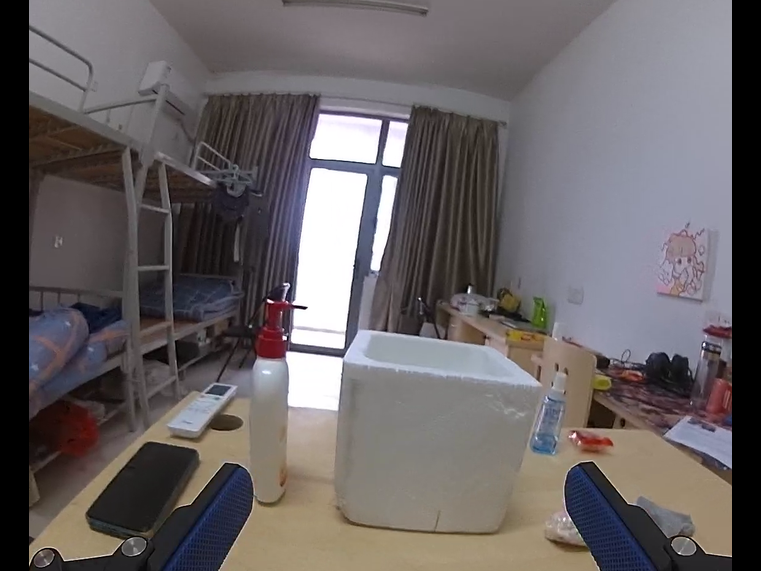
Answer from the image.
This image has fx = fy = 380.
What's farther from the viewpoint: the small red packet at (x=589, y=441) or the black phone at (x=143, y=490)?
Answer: The small red packet.
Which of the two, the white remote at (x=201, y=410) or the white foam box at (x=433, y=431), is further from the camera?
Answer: The white remote.
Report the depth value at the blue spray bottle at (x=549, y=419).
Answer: 20.0 inches.
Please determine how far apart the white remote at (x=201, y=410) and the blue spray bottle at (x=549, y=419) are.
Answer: 20.4 inches.
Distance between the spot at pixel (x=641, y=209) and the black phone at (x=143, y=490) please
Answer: 82.5 inches.
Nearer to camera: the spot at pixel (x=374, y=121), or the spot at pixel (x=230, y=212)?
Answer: The spot at pixel (x=230, y=212).
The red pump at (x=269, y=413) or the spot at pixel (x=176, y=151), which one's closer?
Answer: The red pump at (x=269, y=413).
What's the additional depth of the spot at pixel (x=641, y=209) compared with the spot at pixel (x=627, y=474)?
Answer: 44.4 inches.
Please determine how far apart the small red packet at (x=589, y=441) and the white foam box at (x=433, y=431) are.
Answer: 15.4 inches.
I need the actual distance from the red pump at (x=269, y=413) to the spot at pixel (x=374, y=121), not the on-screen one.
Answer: 160.8 inches.
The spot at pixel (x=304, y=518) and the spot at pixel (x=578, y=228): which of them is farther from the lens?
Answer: The spot at pixel (x=578, y=228).
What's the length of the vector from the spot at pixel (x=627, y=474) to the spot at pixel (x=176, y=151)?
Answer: 167.9 inches.
